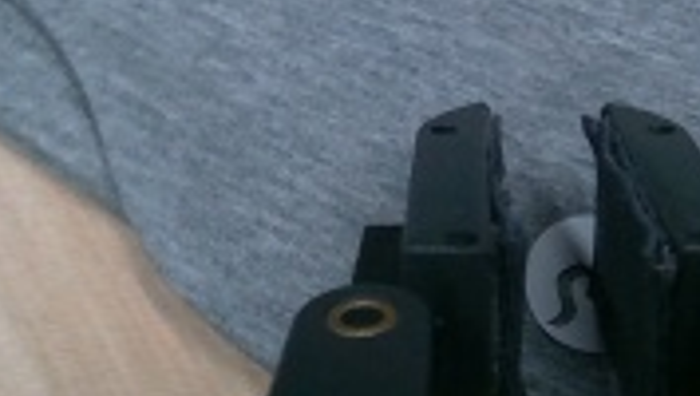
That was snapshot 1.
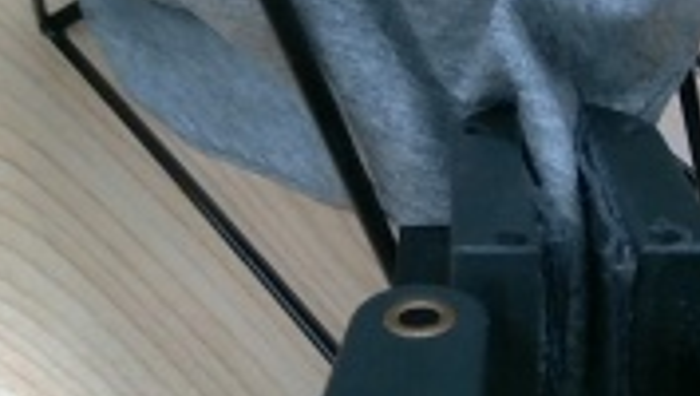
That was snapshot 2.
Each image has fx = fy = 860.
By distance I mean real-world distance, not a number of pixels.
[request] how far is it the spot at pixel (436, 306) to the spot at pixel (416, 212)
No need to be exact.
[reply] 2in
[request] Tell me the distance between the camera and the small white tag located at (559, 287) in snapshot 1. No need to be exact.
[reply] 4in
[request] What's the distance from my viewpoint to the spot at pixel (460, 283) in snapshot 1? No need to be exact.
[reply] 3in
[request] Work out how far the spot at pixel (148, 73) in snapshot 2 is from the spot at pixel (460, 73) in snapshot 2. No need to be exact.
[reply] 5in
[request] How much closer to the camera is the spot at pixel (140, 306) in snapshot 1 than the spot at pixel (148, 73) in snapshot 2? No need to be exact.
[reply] 4in
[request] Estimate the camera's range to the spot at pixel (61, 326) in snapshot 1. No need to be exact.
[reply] 5in
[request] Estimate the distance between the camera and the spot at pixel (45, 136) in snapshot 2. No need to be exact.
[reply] 9in
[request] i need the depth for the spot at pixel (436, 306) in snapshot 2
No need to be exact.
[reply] 3in
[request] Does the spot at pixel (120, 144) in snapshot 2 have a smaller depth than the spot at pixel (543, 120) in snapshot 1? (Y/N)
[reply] N
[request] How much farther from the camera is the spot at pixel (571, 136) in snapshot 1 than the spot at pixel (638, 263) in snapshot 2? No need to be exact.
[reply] 1in
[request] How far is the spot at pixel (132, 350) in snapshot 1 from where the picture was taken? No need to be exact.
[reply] 5in
